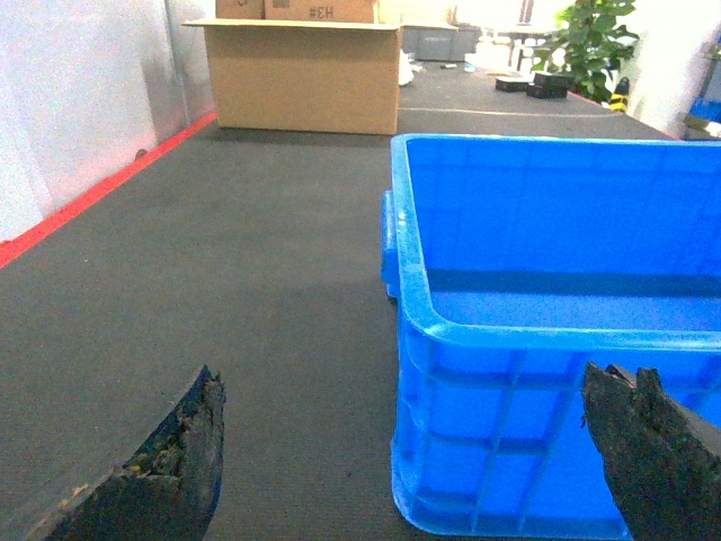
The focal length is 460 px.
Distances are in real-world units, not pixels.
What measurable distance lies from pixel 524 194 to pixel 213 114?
113.8 centimetres

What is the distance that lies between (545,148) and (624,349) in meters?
0.32

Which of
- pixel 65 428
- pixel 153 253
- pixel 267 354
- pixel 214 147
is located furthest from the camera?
pixel 214 147

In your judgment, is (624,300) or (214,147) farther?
(214,147)

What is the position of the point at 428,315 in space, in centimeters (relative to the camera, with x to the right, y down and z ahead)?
(2.6, 1.5, 20.7)

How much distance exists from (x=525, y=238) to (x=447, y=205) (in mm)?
99

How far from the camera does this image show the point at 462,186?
48.4 cm

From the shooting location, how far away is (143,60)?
3.206 ft

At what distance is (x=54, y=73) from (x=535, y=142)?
2.448 ft

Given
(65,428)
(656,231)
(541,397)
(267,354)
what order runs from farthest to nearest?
(656,231)
(267,354)
(65,428)
(541,397)

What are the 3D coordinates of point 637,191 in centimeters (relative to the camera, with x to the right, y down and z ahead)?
(28.2, -9.6, 48.1)

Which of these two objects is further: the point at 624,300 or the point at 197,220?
the point at 197,220

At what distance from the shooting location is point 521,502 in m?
0.27

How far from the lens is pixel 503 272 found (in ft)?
1.76

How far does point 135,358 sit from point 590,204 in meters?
0.49

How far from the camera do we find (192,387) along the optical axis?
8.9 centimetres

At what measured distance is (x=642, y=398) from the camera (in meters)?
0.09

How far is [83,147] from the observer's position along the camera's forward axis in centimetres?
80.3

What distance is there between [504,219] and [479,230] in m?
0.03

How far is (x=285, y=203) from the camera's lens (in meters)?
0.76

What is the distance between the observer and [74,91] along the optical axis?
2.534ft

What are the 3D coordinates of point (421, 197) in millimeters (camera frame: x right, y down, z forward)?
(55, -90, 493)

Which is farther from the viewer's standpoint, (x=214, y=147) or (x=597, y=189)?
(x=214, y=147)
